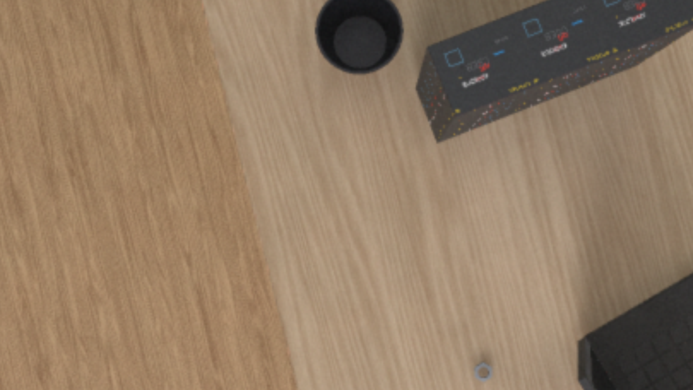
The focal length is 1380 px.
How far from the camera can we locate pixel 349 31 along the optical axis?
135.0 cm

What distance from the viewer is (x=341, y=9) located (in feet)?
4.31

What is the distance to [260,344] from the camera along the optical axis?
2107 mm

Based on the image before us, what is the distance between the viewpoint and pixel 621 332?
4.360 ft

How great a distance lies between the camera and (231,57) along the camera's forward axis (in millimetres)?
1356

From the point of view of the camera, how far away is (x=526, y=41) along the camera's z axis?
1045mm

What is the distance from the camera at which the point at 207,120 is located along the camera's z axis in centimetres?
211.8
